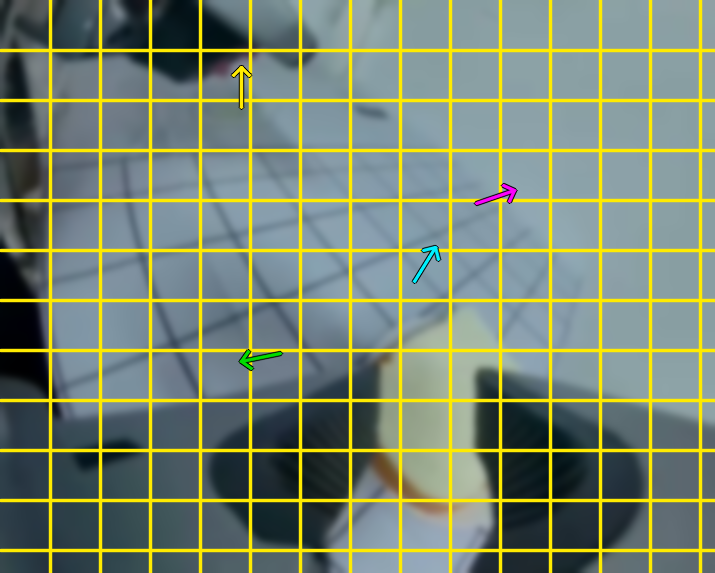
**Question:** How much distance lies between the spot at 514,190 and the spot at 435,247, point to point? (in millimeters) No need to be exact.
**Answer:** 274mm

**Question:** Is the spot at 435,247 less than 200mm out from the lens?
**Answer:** no

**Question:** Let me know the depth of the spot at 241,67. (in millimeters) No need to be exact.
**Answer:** 415mm

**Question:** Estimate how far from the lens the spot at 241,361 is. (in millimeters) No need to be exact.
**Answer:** 183mm

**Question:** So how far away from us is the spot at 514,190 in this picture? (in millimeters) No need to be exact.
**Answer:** 454mm

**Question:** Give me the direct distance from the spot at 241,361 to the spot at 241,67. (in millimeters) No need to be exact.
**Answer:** 501mm

